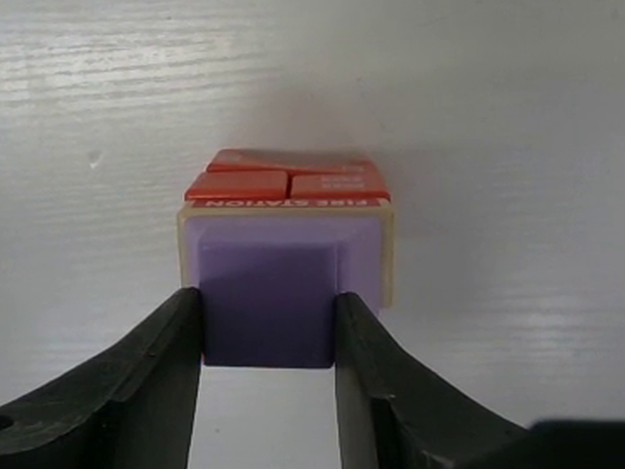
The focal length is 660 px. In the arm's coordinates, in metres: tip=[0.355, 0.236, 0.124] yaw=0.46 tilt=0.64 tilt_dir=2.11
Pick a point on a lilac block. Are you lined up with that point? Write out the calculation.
Lilac block: at (268, 273)
Going straight down, the gripper lands at: (267, 307)
Offset right in the picture ~ 0.001 m
Offset up in the picture ~ 0.009 m
Picture right, in the arm's axes = (cos(yaw), sin(yaw)) = (cos(0.46), sin(0.46)) = (0.896, 0.444)
Picture up, in the arm's axes = (-sin(yaw), cos(yaw)) = (-0.444, 0.896)
Move = offset right * picture right + offset up * picture up = 0.001 * (0.896, 0.444) + 0.009 * (-0.444, 0.896) = (-0.003, 0.009) m
Target = tip + move = (0.355, 0.236) + (-0.003, 0.009) = (0.352, 0.245) m
Distance to move = sqrt((-0.003)**2 + 0.009**2) = 0.009 m
Lined up (within 0.02 m)? 0.009 < 0.02, so yes
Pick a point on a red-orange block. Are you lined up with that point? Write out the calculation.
Red-orange block: at (213, 185)
Going straight down, the gripper lands at: (267, 307)
Offset right in the picture ~ -0.021 m
Offset up in the picture ~ 0.018 m
Picture right, in the arm's axes = (cos(yaw), sin(yaw)) = (cos(0.46), sin(0.46)) = (0.896, 0.444)
Picture up, in the arm's axes = (-sin(yaw), cos(yaw)) = (-0.444, 0.896)
Move = offset right * picture right + offset up * picture up = -0.021 * (0.896, 0.444) + 0.018 * (-0.444, 0.896) = (-0.027, 0.007) m
Target = tip + move = (0.355, 0.236) + (-0.027, 0.007) = (0.328, 0.243) m
Distance to move = sqrt((-0.027)**2 + 0.007**2) = 0.028 m
Lined up (within 0.02 m)? 0.028 >= 0.02, so no
